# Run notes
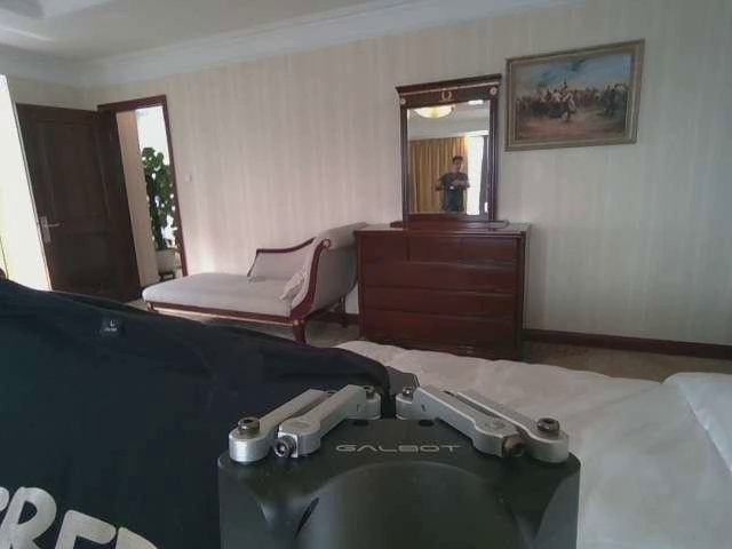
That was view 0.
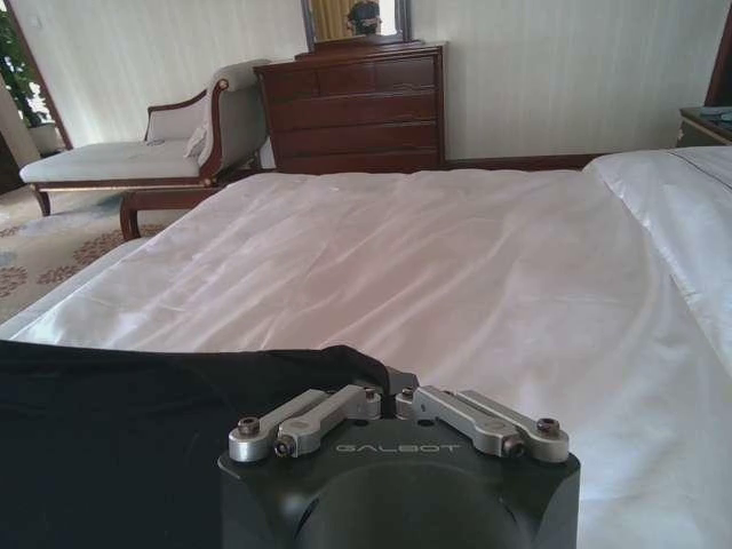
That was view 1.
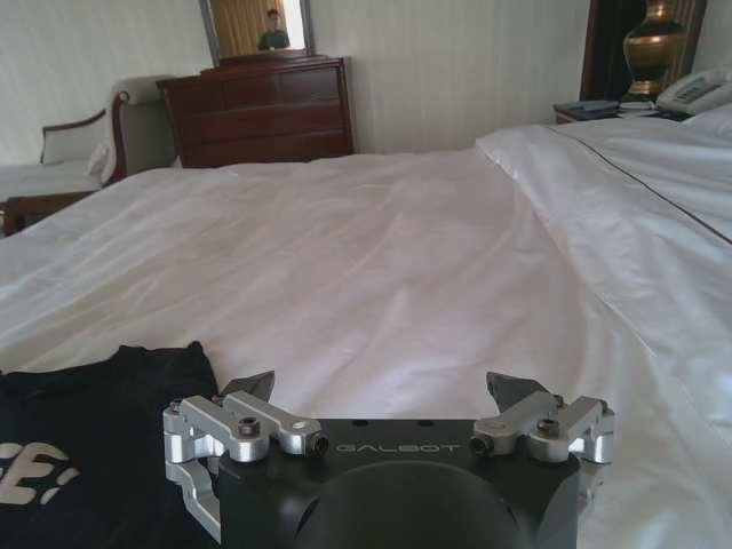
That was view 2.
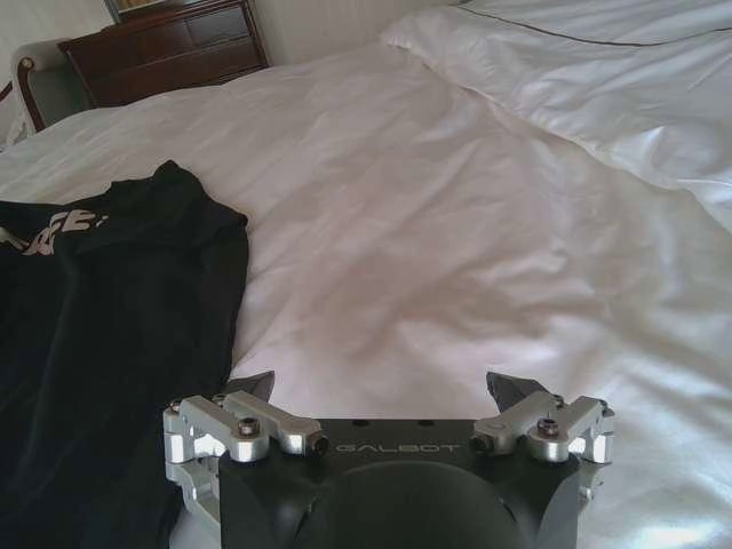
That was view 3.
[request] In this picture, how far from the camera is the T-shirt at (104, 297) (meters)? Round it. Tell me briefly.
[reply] About 0.4m.
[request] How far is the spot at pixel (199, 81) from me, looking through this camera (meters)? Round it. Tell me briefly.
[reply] 2.9m from the camera.
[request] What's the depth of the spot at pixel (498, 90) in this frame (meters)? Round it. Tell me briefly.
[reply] 0.7m.
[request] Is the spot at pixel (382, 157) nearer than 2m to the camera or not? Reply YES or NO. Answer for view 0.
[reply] NO
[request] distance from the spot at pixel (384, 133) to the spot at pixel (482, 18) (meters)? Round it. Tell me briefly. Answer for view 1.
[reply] About 0.9m apart.
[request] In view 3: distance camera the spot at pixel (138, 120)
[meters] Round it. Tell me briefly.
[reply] About 1.1m.
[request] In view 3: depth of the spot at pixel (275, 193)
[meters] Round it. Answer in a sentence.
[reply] Its depth is about 0.6m.
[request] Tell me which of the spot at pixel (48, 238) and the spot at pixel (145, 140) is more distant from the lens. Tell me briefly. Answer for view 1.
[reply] The spot at pixel (145, 140).
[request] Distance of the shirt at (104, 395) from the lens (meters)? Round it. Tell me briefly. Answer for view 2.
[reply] 0.5m or so.
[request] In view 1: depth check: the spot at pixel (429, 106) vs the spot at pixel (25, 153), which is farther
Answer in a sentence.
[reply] That's the spot at pixel (25, 153).
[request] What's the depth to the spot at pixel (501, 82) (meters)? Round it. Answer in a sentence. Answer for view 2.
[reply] That's 3.1m.
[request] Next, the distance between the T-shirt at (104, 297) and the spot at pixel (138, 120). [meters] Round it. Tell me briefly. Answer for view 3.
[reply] About 0.9m, straight-line.
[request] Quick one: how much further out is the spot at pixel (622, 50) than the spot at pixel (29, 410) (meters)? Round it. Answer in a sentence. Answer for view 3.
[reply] Depth difference is 0.2m.
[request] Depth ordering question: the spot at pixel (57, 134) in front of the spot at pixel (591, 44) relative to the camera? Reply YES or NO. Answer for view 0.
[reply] NO
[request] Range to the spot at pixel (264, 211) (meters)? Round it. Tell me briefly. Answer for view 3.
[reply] Somewhere near 0.5m.
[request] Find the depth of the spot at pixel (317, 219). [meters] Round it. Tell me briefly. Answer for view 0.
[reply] Close to 3.9m.
